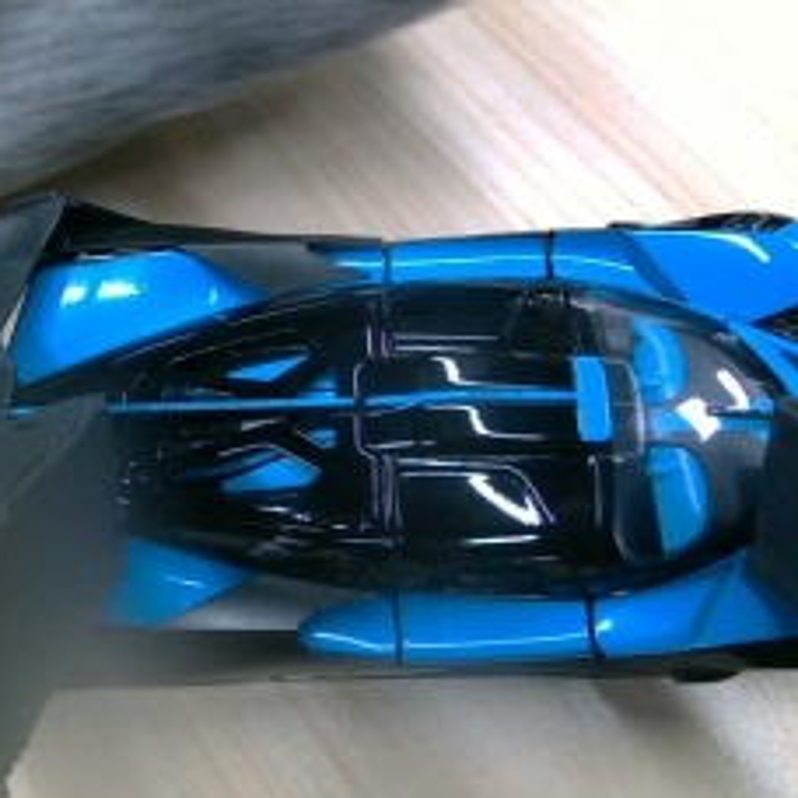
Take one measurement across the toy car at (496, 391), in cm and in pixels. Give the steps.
Real size ≈ 6.2 cm
Edges: (494, 664), (498, 237)
Size in the image = √((498 − 494)² + (664 − 237)²) = 427 px
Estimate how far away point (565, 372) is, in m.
0.10
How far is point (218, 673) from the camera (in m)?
0.10
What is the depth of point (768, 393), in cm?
10.7
